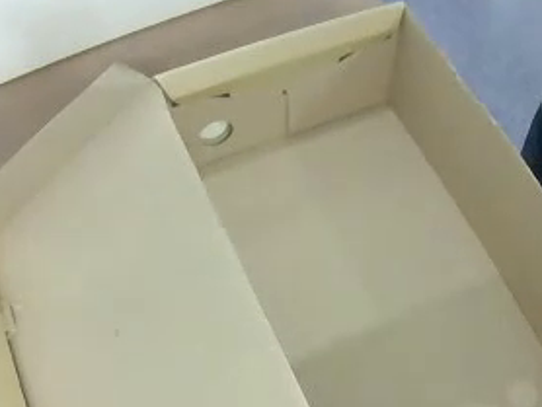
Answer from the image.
Operator: Point column 482, row 201 is how far from the camera? (Unit: mm)
Robot: It's roughly 541 mm from the lens.
Operator: Judging from the image, how far is point column 363, row 182 from point column 400, row 320? (Unit: mm)
Robot: About 129 mm apart.
Operator: Guess how far point column 96, row 39 is from the lens. (Unit: mm)
Robot: Depth: 691 mm.
Operator: Check if point column 92, row 117 is closer to camera than point column 18, row 67. Write 1 for yes and 0 for no.
Robot: 1
Operator: Let me know the depth of point column 400, row 320. (Unit: mm)
Robot: I'd say 531 mm.
